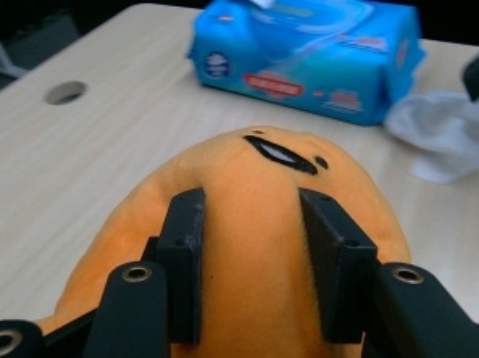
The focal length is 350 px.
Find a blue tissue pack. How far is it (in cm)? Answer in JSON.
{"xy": [323, 57], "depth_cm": 29.4}
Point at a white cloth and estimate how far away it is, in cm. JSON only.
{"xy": [470, 136], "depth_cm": 27.1}
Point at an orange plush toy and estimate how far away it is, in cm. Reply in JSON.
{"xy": [263, 347], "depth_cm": 8.5}
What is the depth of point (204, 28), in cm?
33.9
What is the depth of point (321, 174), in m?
0.133
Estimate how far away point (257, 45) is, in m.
0.319
